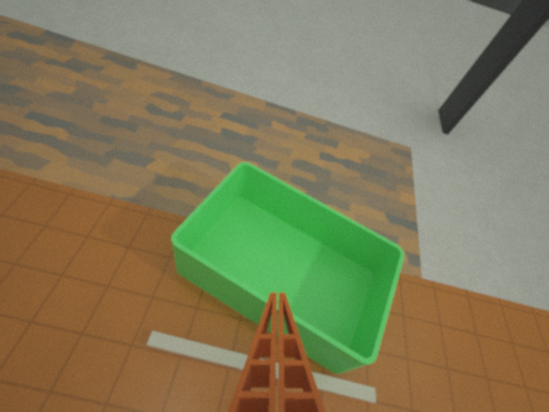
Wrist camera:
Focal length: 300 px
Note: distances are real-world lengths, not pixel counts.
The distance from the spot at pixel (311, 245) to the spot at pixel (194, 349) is 16 cm.
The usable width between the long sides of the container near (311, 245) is 11 cm.
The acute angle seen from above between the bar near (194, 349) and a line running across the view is 11°.
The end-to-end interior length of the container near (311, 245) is 19 cm.
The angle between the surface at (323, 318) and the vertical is 90°.
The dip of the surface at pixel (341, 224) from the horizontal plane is 89°.
